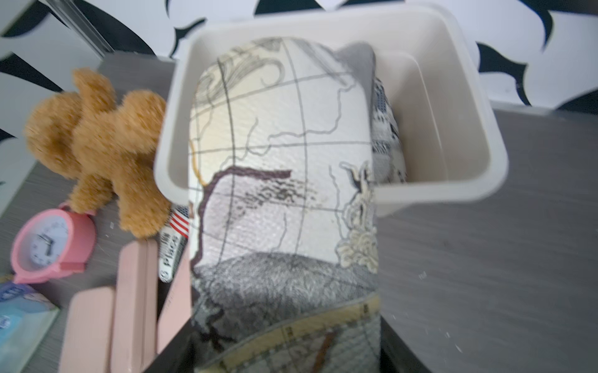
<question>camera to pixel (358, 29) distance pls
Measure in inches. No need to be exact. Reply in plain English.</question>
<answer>The estimated depth of pixel (358, 29) from the camera is 10 in.</answer>
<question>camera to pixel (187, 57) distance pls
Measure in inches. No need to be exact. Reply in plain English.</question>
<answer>The estimated depth of pixel (187, 57) from the camera is 10 in.</answer>
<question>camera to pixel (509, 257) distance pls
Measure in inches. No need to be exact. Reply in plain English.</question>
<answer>The estimated depth of pixel (509, 257) from the camera is 12 in.</answer>
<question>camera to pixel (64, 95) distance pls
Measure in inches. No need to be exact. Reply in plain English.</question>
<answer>The estimated depth of pixel (64, 95) from the camera is 14 in.</answer>
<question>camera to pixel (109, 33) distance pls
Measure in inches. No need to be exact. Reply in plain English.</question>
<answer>The estimated depth of pixel (109, 33) from the camera is 21 in.</answer>
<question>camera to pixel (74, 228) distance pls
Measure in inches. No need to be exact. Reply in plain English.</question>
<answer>The estimated depth of pixel (74, 228) from the camera is 14 in.</answer>
